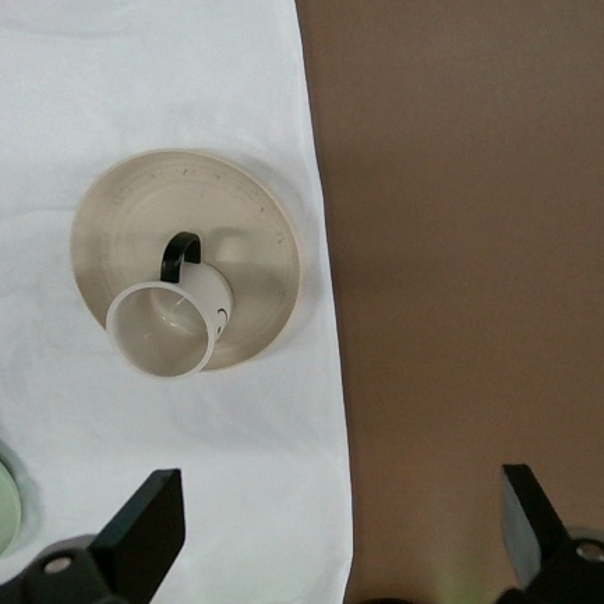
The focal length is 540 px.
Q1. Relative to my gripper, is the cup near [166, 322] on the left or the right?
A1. Going by the photo, left.

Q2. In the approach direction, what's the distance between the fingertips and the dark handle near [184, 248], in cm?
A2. Still 32.7 cm.

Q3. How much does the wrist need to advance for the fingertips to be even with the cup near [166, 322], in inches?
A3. Estimated 15.5 in.

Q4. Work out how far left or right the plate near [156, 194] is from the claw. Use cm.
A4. Roughly 20.2 cm to the left.

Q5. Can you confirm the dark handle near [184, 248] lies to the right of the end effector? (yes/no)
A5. no

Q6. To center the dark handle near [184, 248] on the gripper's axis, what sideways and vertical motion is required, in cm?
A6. Go 15.9 cm to the left and 5.0 cm up.

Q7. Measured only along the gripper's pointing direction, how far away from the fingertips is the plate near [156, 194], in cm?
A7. About 37.7 cm.

